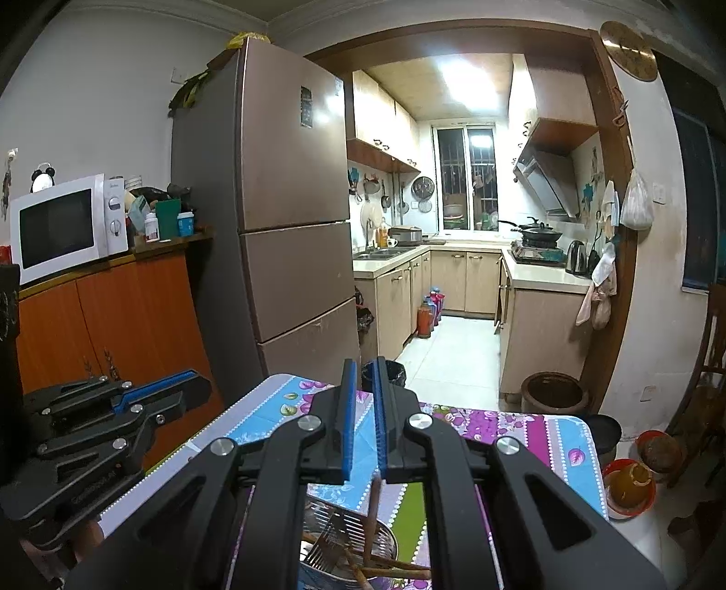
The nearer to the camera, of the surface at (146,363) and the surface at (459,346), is the surface at (146,363).
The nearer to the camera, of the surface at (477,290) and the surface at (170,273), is the surface at (170,273).
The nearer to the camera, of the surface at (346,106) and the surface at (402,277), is the surface at (346,106).
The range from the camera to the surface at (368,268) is 1.78 meters.
